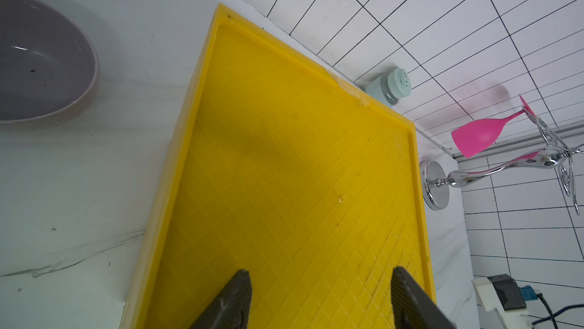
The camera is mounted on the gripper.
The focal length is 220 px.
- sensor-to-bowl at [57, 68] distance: 22.7 centimeters
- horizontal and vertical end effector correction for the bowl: left 26.7 centimeters, then up 5.7 centimeters
